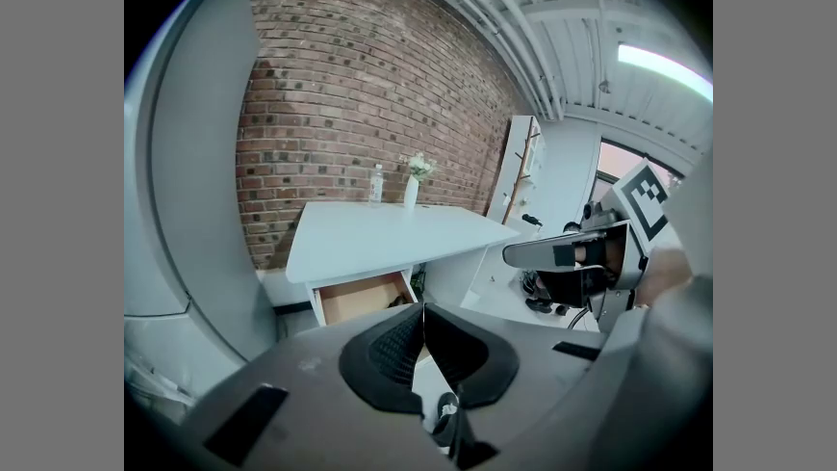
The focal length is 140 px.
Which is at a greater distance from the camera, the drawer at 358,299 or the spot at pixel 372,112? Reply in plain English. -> The spot at pixel 372,112 sits farther back.
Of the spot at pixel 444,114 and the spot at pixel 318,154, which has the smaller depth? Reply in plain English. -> The spot at pixel 318,154 is in front.
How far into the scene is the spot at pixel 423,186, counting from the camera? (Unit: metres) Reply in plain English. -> Roughly 1.014 m from the viewpoint.
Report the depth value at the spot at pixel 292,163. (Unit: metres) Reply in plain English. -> Approximately 0.505 m.
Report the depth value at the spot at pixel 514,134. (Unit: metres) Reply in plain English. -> Roughly 1.243 m.
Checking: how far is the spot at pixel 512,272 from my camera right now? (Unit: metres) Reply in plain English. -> I'd say 1.452 m.
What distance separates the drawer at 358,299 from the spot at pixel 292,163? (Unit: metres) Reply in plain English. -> About 0.670 m, straight-line.
